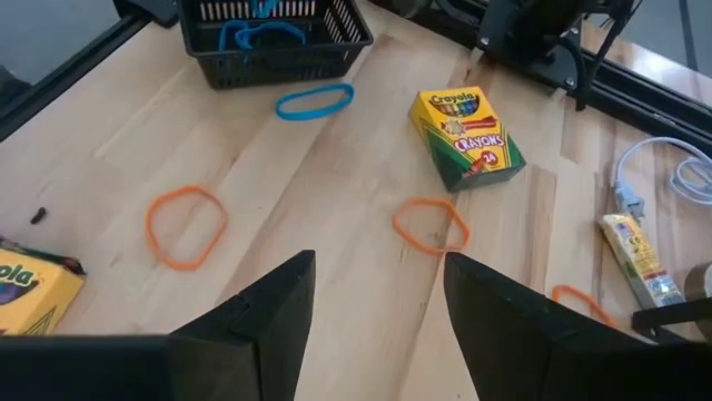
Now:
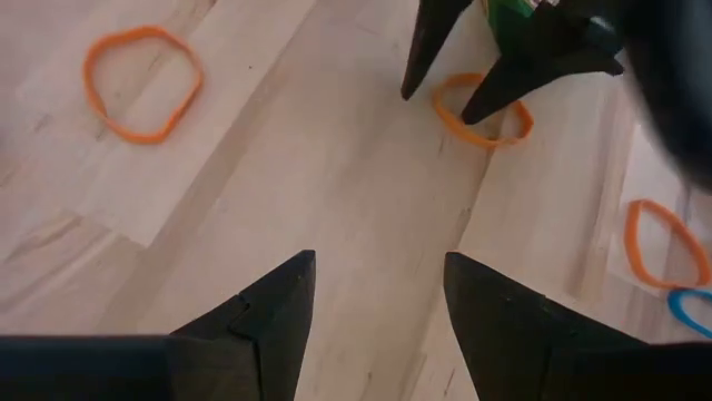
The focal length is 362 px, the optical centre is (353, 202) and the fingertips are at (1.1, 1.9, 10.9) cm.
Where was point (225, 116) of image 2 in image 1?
[242, 245]
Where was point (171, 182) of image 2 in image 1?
[204, 297]
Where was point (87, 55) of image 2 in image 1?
[148, 209]
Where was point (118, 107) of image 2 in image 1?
[167, 244]
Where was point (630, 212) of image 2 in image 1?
[553, 295]
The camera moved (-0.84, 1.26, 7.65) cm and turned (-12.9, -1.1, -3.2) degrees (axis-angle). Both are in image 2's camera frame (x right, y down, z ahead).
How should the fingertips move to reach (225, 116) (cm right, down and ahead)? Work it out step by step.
Match in image 1: (242, 245)
Lens distortion: small
With the camera's turn undone = (242, 245) rotated by (12.9, 1.1, 3.2) degrees = (250, 157)
Parallax in y = 157 - 116 = 41 px
Pixels from centre = 157 - 202 = -45 px
Depth = (focal length * move down - pixels from centre * move ahead) / parallax = (362 * 1.26 - (-45) * 7.65) / 41 = (456.12 - (-344.25)) / 41 = 800.37 / 41 = 19.5 cm
Right of the camera = (x - centre x) * depth / focal length = (225 - 353) * 19.5 / 362 = -6.9 cm
Down from the camera = (y - centre y) * depth / focal length = (116 - 202) * 19.5 / 362 = -4.6 cm
Offset = (right, down, depth) - fingertips = (-6.9, -4.6, 19.5) - (1.1, 1.9, 10.9) = (-8.0, -6.5, 8.6) cm
Would the fingertips close on that exact spot? no
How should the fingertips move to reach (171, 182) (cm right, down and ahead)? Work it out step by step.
Match in image 1: (204, 297)
Lens distortion: small
With the camera's turn undone = (204, 297) rotated by (12.9, 1.1, 3.2) degrees = (214, 205)
Parallax in x = 214 - 171 = 43 px
Pixels from centre = 214 - 353 = -139 px
Depth = (focal length * move right - pixels from centre * move ahead) / parallax = (362 * (-0.84) - (-139) * 7.65) / 43 = (-304.08 - (-1063.35)) / 43 = 759.27 / 43 = 17.7 cm
Right of the camera = (x - centre x) * depth / focal length = (171 - 353) * 17.7 / 362 = -8.9 cm
Down from the camera = (y - centre y) * depth / focal length = (182 - 202) * 17.7 / 362 = -1.0 cm
Offset = (right, down, depth) - fingertips = (-8.9, -1.0, 17.7) - (1.1, 1.9, 10.9) = (-10.0, -2.9, 6.8) cm
Would the fingertips close on that exact spot? no
